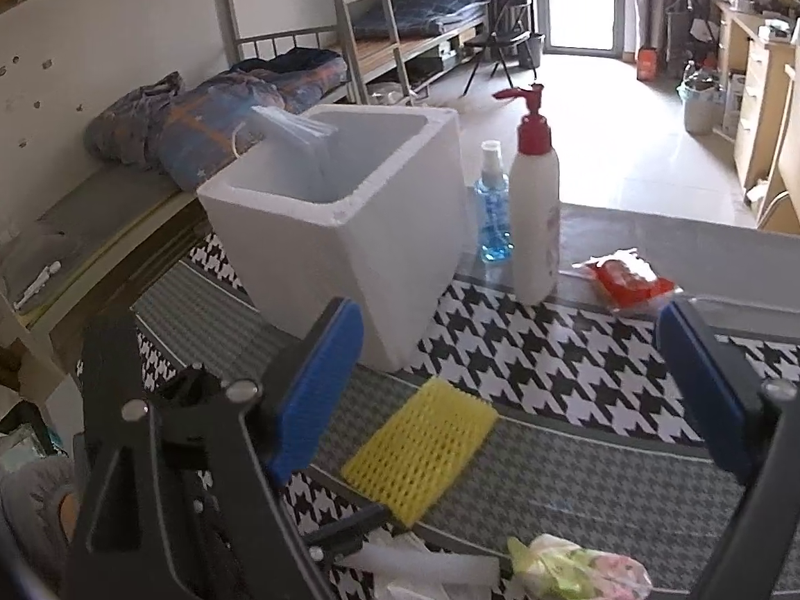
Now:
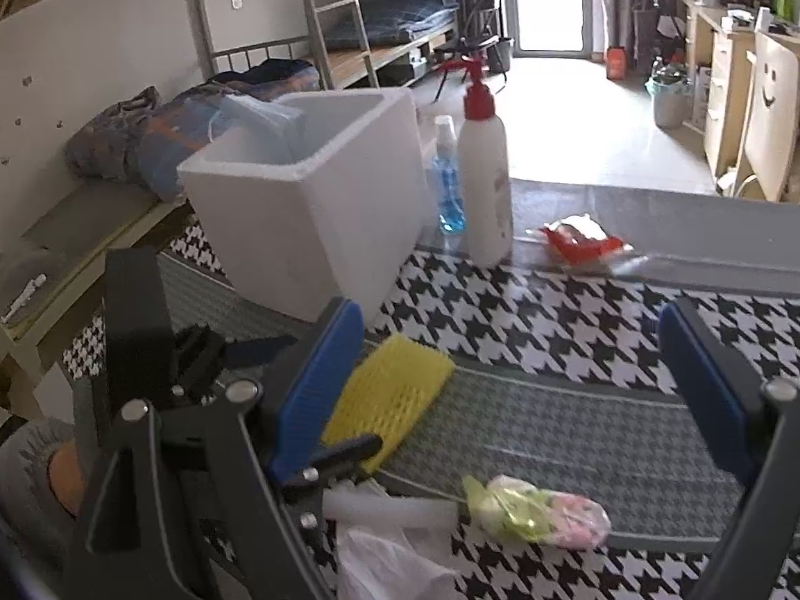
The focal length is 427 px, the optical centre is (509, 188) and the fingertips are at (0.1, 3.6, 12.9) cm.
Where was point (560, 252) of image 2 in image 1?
[608, 291]
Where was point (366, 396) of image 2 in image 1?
[405, 445]
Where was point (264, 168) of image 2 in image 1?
[297, 205]
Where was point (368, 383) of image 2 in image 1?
[406, 431]
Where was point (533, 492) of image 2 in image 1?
[577, 552]
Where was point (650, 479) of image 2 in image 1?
[690, 537]
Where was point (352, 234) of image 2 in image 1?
[391, 274]
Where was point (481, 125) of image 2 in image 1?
[536, 161]
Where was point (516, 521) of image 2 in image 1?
[563, 586]
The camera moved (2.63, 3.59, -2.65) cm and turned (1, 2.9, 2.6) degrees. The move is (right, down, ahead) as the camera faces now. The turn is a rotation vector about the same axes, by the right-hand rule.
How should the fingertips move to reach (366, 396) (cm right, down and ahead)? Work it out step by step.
Match in image 1: (405, 445)
Lens distortion: too large to triangulate
Depth by eye: about 27.1 cm
Right of the camera: about -10.4 cm
Down from the camera: about 15.1 cm
Offset = (right, down, depth) - fingertips = (-10.4, 15.1, 27.1) - (0.1, 3.6, 12.9) = (-10.5, 11.5, 14.2) cm
Between the fingers? no
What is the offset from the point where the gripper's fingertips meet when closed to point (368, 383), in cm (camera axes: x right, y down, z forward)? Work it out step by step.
Match in image 1: (406, 431)
Lens distortion: too large to triangulate
Depth by eye: about 28.0 cm
Right of the camera: about -10.5 cm
Down from the camera: about 14.5 cm
Offset = (right, down, depth) - fingertips = (-10.5, 14.5, 28.0) - (0.1, 3.6, 12.9) = (-10.6, 10.9, 15.1) cm
Between the fingers? no
